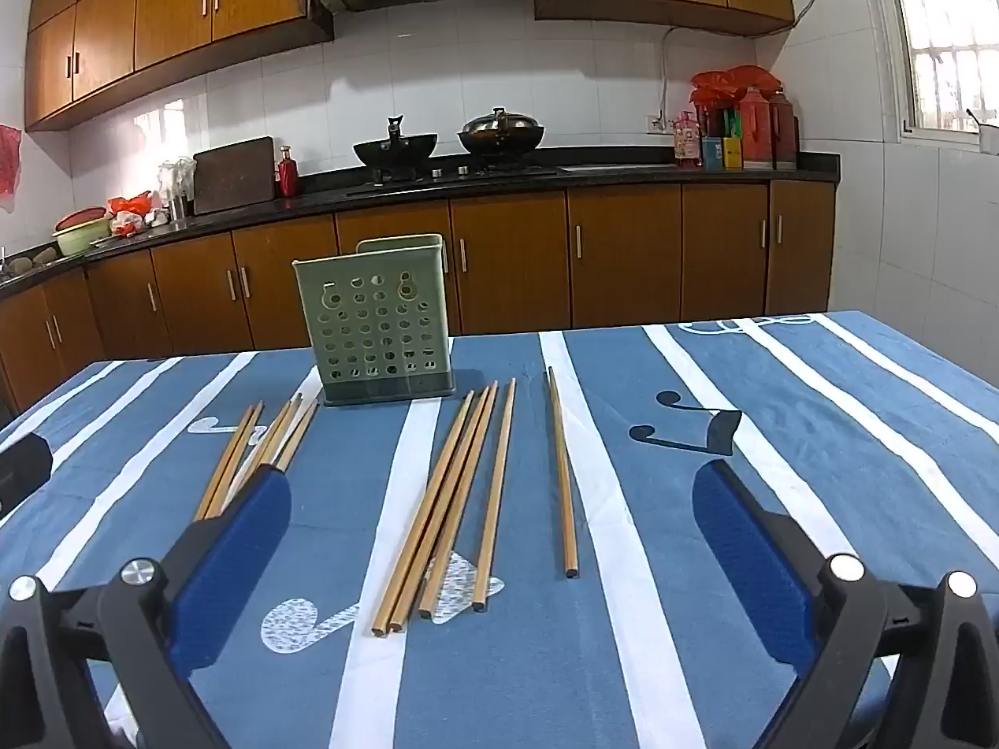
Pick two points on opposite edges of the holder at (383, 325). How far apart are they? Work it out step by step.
Real span ≈ 12.9 cm
Edge pixels: (307, 328), (447, 313)
Span in the image = √((447 - 307)² + (328 - 313)²) = 141 px
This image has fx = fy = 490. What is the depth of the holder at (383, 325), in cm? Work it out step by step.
Distance = focal length × real span / span in the image = 490 × 12.9 / 141 = 44.8 cm
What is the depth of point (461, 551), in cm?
26.3
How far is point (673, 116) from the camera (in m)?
1.954
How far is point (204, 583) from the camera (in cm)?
6.5
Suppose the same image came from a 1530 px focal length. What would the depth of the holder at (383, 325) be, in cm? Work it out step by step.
Distance = focal length × real span / span in the image = 1530 × 12.9 / 141 = 140.0 cm
